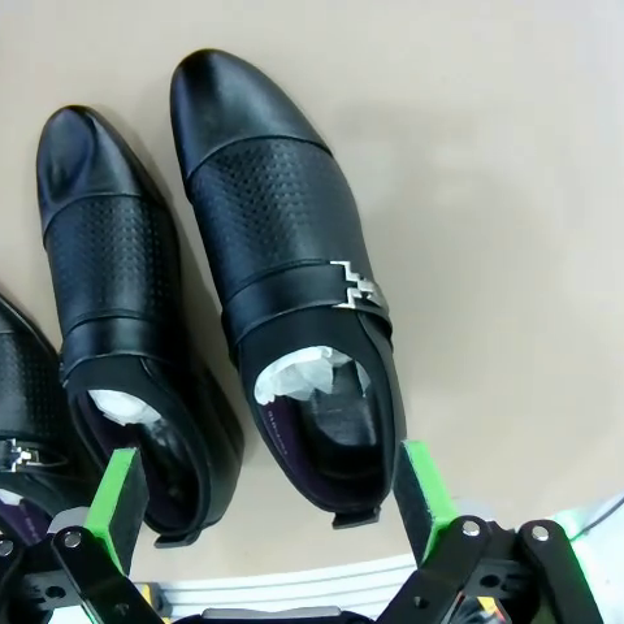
- If the black buckled shoe located at column 25, row 477 stays put, which way does the glossy black leather shoe located at column 268, row 191 go to reach it, right or left?
= left
- Does the glossy black leather shoe located at column 268, row 191 span more than 4 cm in width?
= Yes
- The glossy black leather shoe located at column 268, row 191 is the goal: which vertical direction on screen gets the black buckled shoe located at column 25, row 477 there?
= up
